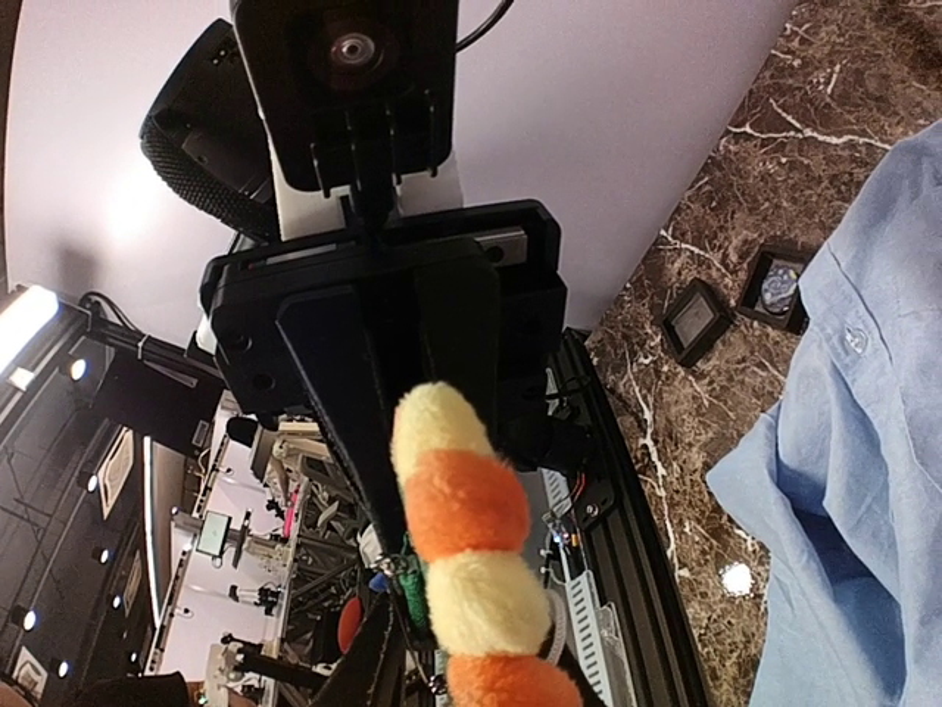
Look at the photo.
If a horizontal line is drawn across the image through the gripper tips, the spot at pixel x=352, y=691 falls below it.
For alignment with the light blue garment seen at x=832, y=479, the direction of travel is right.
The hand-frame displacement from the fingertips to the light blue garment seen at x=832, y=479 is 19.3 cm to the right, 6.0 cm down and 9.7 cm forward.
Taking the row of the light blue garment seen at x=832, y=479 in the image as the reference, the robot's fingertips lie below it.
